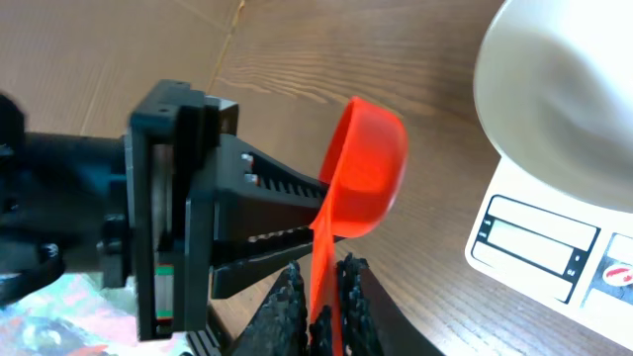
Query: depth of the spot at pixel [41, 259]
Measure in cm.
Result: 10.7 centimeters
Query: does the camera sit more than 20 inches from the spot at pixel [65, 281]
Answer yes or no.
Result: yes
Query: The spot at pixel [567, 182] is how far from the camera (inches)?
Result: 6.7 inches
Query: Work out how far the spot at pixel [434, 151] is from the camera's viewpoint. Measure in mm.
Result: 321 millimeters
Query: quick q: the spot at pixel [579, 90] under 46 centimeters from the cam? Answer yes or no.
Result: yes
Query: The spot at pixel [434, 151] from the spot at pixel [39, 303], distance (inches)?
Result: 36.3 inches
